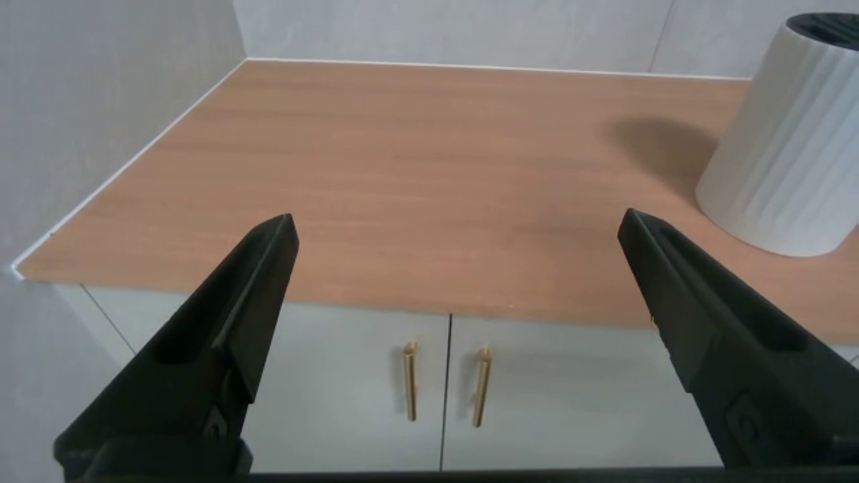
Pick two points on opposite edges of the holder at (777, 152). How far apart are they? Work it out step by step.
True size ≈ 21.5 cm
Opposite edges: (777, 30), (777, 252)
Size in pixels = 252 - 30 = 222 px
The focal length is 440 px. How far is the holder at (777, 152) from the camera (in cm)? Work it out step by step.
Distance from the camera = focal length * true size / size in pixels = 440 * 21.5 / 222 = 42.6 cm
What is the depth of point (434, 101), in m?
0.68
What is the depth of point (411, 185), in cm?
51.3
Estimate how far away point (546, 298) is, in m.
0.39
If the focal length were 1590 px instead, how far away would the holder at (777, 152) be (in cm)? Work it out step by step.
Distance from the camera = focal length * true size / size in pixels = 1590 * 21.5 / 222 = 154.0 cm
